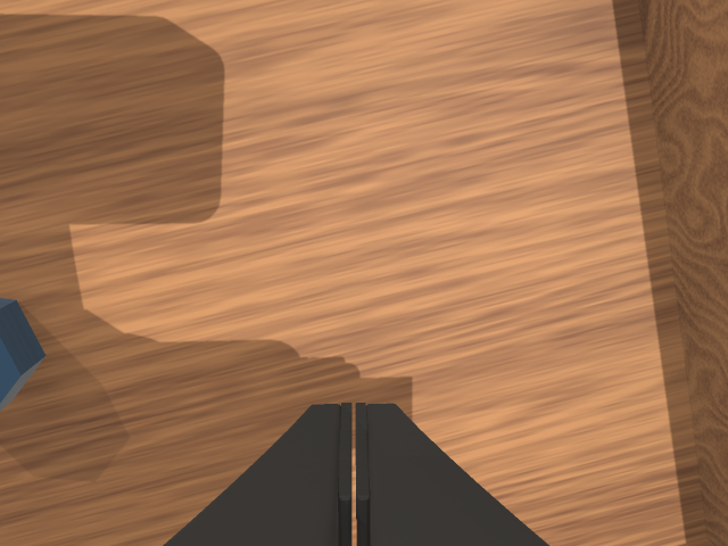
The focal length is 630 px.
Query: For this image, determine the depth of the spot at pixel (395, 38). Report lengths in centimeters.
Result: approx. 14.4 cm
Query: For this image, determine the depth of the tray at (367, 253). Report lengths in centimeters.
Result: approx. 15.3 cm
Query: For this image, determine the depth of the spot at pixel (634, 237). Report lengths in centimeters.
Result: approx. 15.8 cm
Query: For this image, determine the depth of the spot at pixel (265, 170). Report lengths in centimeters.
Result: approx. 14.7 cm
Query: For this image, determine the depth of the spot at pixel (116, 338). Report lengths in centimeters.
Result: approx. 15.2 cm
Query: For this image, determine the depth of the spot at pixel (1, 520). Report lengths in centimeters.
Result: approx. 15.9 cm
